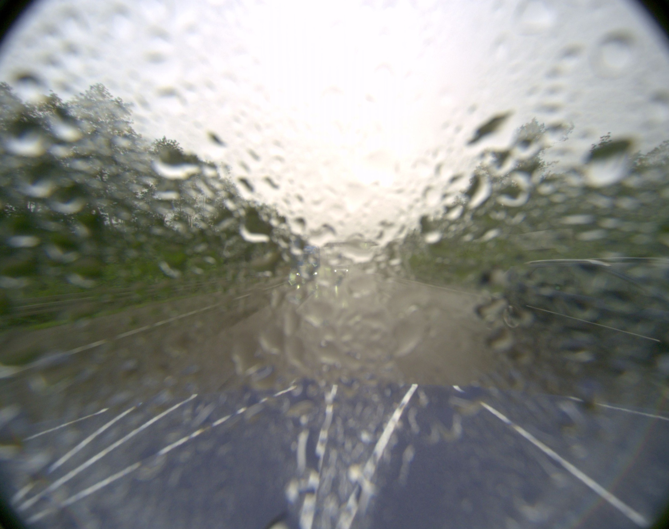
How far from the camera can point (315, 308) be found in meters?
9.17

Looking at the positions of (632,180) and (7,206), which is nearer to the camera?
(632,180)

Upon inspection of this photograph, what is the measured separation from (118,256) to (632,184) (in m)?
63.7

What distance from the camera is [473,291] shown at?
617 cm

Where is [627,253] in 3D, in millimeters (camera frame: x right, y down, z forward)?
(7030, -329, 5672)

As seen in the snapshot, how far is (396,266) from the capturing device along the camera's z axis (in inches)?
1097

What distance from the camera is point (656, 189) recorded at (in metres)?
22.9

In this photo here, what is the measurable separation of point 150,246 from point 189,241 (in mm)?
7460

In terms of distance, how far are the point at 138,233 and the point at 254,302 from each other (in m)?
37.8

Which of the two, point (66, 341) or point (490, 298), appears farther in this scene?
point (66, 341)

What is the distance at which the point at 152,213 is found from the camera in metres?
39.6

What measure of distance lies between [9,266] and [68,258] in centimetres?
477

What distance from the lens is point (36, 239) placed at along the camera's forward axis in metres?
31.9

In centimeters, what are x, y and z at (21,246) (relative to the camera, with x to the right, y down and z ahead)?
(-4082, -270, 3048)

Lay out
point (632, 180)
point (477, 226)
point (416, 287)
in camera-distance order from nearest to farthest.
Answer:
point (416, 287), point (632, 180), point (477, 226)

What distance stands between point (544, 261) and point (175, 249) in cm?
4786

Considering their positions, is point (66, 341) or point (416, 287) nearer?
point (66, 341)

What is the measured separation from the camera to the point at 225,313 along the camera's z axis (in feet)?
29.7

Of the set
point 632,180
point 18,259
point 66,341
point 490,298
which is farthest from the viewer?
point 18,259

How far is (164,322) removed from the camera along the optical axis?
7719 mm

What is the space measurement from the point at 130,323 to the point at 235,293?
7.85m

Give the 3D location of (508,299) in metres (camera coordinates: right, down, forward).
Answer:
(3.59, 0.66, 4.87)

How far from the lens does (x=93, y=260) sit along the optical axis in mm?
32703
